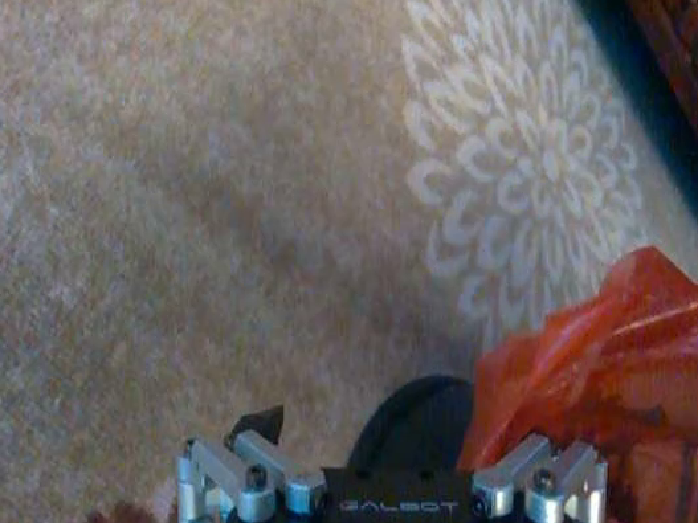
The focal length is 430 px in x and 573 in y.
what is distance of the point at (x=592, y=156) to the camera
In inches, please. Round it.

21 inches

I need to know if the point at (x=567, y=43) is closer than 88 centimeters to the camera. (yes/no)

yes

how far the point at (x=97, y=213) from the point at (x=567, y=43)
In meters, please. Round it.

0.56 meters

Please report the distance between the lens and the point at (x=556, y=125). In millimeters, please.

508 millimeters

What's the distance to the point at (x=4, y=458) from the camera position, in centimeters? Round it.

21 centimeters

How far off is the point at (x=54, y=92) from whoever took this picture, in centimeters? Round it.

25 centimeters

